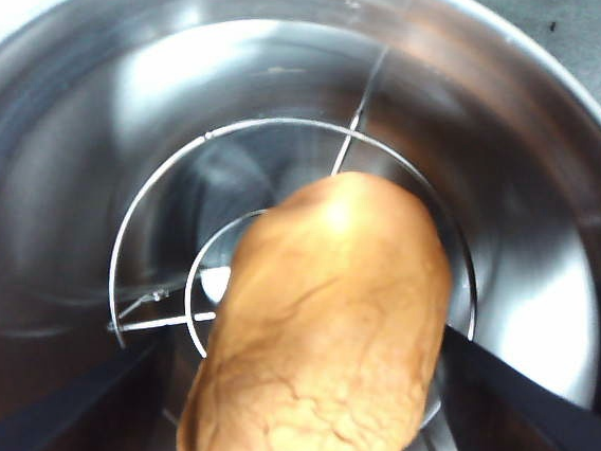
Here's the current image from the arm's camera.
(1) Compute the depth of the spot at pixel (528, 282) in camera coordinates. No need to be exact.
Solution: 5 in
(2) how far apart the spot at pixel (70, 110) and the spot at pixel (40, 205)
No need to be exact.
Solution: 1 in
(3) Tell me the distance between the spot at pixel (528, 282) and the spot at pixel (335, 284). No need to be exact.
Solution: 2 in
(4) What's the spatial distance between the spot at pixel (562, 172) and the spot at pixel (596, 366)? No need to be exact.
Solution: 2 in
